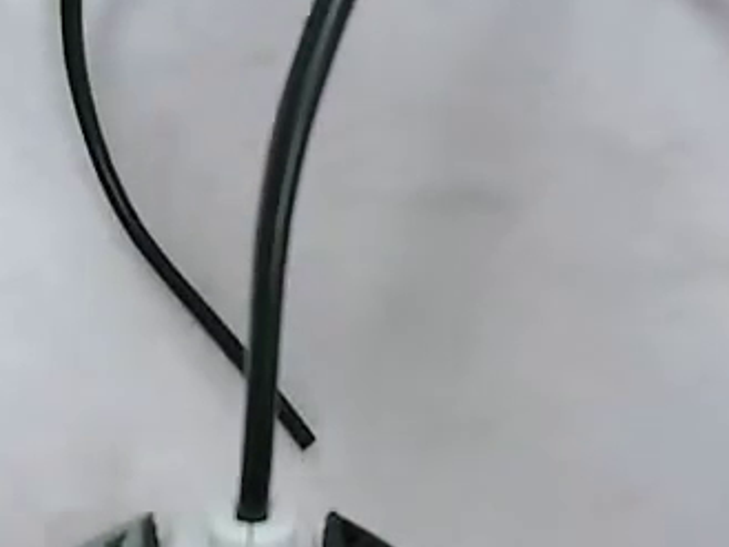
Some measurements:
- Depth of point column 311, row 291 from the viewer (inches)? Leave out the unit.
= 6.9
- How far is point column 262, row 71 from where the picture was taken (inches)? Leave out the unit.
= 6.9
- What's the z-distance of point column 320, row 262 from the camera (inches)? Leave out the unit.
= 6.9
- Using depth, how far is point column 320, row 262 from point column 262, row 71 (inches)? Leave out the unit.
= 1.3
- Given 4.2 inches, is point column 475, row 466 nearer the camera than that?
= No
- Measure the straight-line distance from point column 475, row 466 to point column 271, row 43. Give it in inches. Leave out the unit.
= 3.2
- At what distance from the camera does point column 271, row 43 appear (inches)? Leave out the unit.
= 6.9
